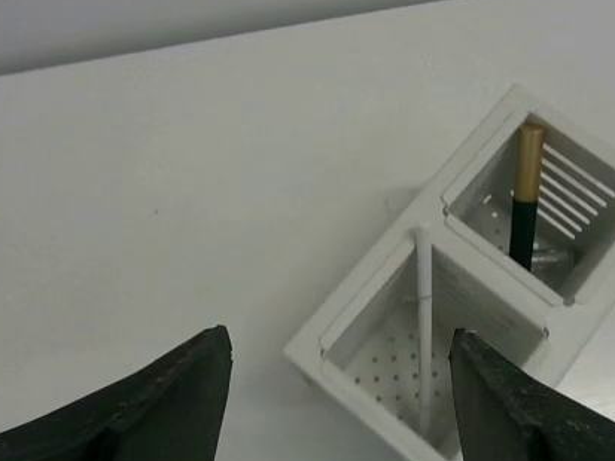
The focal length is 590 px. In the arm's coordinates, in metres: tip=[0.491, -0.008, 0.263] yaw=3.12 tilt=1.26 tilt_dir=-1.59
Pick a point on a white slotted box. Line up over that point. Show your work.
White slotted box: at (606, 211)
Where the gripper would land: (358, 412)
Offset right in the picture: about 0.139 m
Offset up in the picture: about 0.112 m
Picture right, in the arm's axes = (cos(yaw), sin(yaw)) = (cos(3.12), sin(3.12)) = (-1.000, 0.022)
Picture up, in the arm's axes = (-sin(yaw), cos(yaw)) = (-0.022, -1.000)
Move = offset right * picture right + offset up * picture up = 0.139 * (-1.000, 0.022) + 0.112 * (-0.022, -1.000) = (-0.141, -0.109) m
New position = tip + move = (0.491, -0.008) + (-0.141, -0.109) = (0.350, -0.117) m
Distance to move = sqrt((-0.141)^2 + (-0.109)^2) = 0.178 m
Lined up before moving (within 0.02 m)? 0.178 >= 0.02, so no
